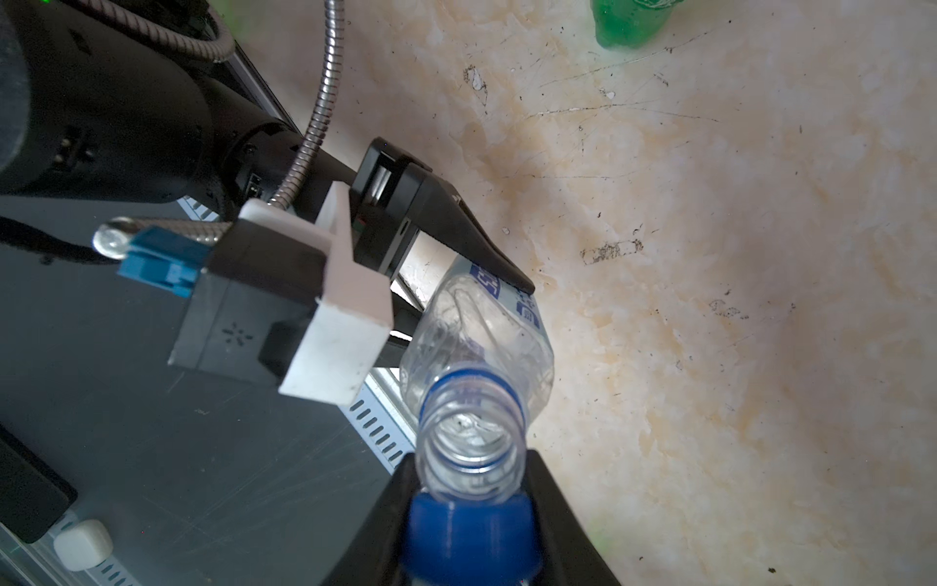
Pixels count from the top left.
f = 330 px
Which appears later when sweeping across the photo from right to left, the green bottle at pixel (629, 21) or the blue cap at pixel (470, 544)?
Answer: The blue cap
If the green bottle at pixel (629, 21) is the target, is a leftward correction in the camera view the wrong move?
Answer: Yes
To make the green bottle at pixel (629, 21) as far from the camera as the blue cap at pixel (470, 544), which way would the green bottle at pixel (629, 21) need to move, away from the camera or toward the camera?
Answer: Toward the camera
